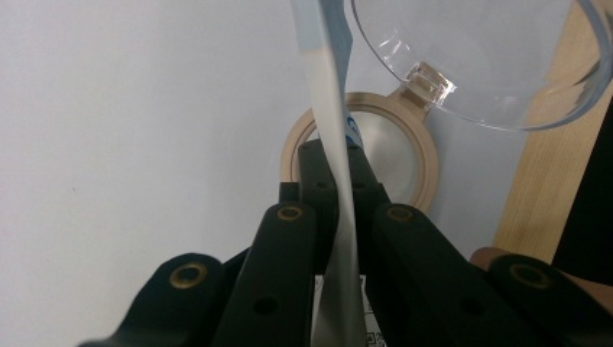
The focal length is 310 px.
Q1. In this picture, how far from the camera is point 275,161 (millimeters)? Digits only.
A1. 263

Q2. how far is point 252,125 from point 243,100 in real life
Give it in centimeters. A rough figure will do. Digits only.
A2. 2

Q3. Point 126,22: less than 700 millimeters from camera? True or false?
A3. true

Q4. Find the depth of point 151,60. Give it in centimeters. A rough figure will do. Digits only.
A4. 28

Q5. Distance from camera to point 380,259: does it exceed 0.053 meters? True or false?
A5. true

